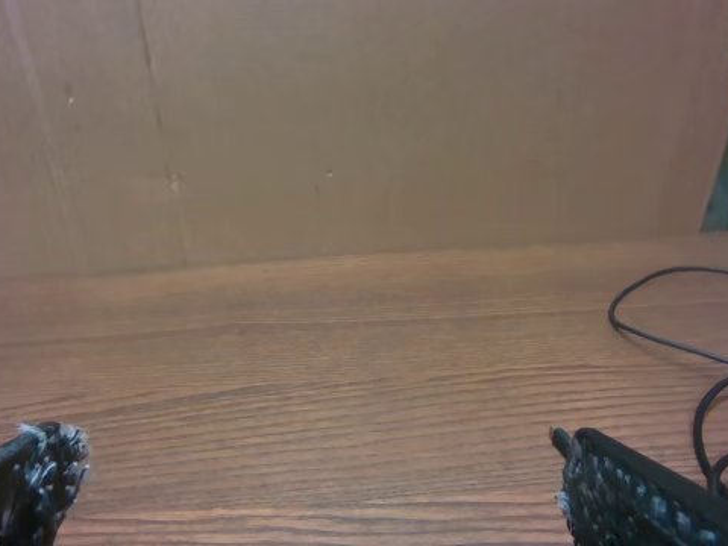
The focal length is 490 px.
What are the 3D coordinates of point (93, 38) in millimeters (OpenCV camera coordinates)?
(-296, -257, 513)

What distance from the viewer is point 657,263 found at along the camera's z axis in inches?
22.89

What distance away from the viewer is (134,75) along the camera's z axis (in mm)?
531

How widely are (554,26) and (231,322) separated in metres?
0.47

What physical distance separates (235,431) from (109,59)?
1.421 feet

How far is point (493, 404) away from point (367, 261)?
11.23 inches

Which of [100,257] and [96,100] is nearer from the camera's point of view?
[96,100]

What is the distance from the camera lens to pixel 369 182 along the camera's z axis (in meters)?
0.60

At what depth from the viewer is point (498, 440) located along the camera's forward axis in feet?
1.12

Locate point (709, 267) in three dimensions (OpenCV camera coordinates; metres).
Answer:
(0.374, -0.006, 0.560)

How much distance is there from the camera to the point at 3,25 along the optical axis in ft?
1.64

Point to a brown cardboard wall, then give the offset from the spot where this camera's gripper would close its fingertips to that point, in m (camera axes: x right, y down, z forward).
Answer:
(304,138), offset (-0.064, -0.192, 0.478)

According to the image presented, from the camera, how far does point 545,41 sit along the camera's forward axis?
1.796 feet

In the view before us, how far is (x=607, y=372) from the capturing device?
40.4 cm

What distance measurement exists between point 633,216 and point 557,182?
11.3 centimetres

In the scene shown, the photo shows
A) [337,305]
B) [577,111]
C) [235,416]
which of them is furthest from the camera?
[577,111]

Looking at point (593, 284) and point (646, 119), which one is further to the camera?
point (646, 119)

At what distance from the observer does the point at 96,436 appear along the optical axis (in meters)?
0.35
